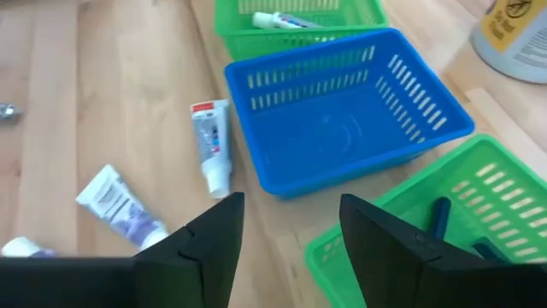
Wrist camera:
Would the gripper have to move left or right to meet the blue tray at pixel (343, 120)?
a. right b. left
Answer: a
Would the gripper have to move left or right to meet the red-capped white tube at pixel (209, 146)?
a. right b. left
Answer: b
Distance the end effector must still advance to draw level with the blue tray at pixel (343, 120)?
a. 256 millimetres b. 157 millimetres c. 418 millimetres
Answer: b
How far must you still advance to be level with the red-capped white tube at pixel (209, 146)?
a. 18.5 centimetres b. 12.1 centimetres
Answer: b
